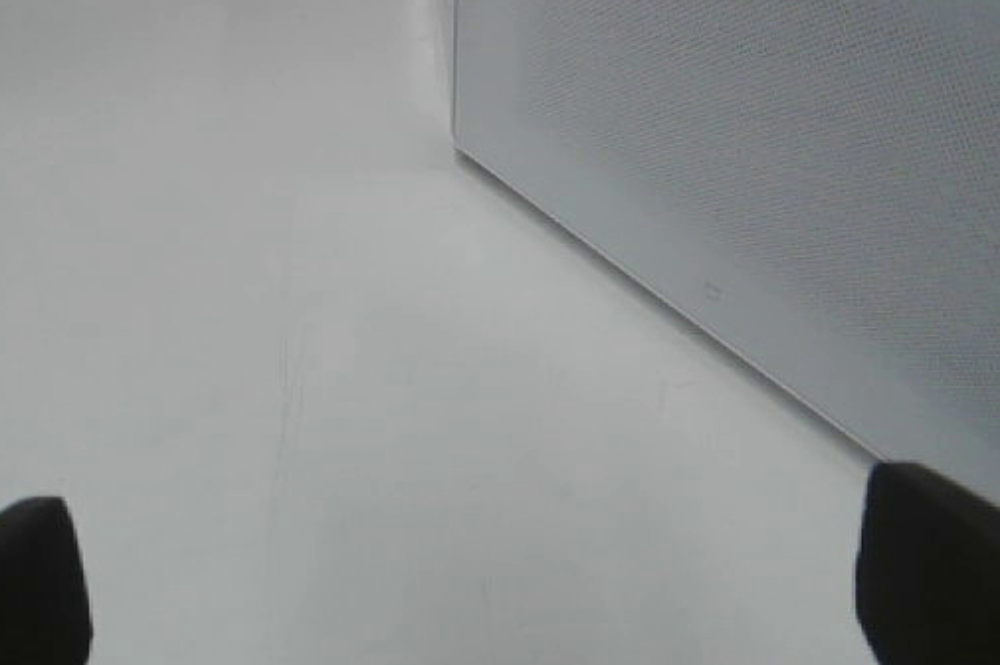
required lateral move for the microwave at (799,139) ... right
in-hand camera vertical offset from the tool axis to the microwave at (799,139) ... up: 0.006 m
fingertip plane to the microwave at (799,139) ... 0.244 m
